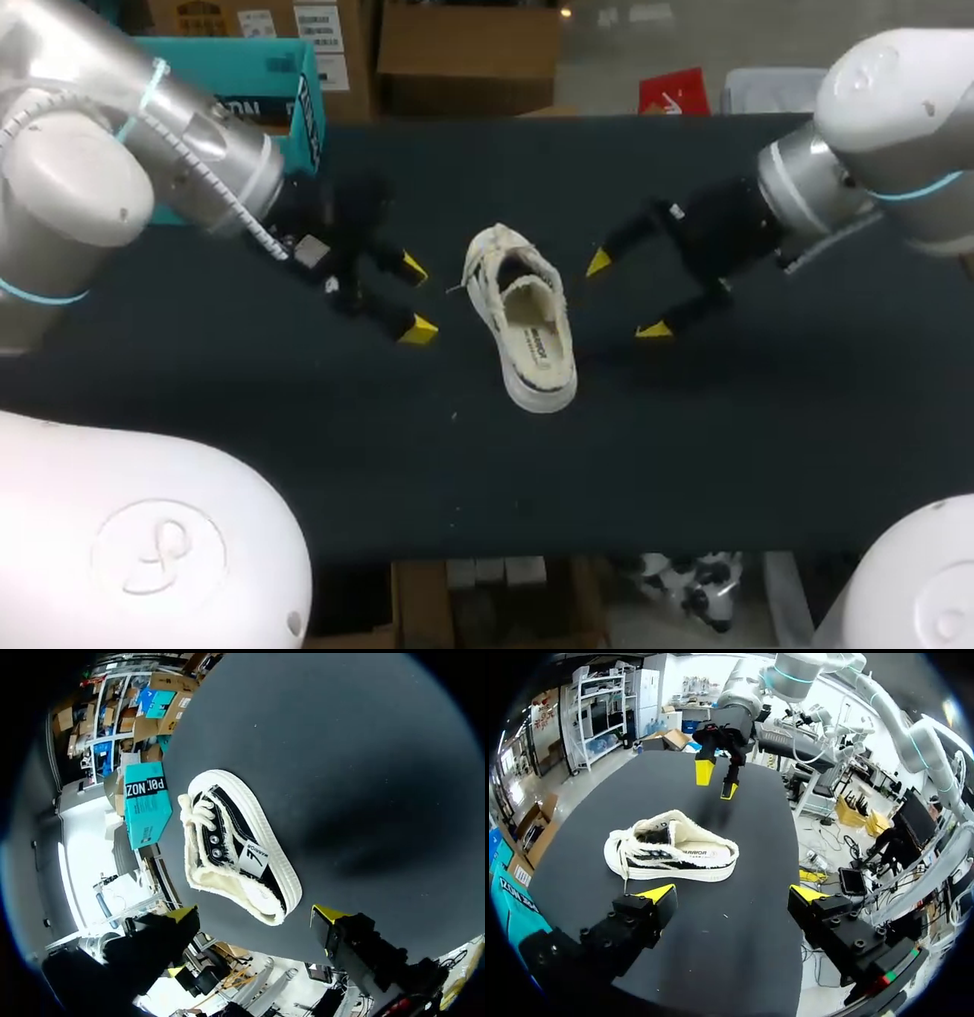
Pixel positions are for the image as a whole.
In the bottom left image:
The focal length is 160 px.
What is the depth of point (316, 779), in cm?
15.5
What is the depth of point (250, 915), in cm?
31.4
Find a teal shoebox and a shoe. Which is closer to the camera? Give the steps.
Teal shoebox: at (148, 802), depth ≈ 40.0 cm
Shoe: at (235, 849), depth ≈ 18.9 cm
Comparison: 18.9 < 40.0
Answer: shoe
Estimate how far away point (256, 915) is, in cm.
22.2
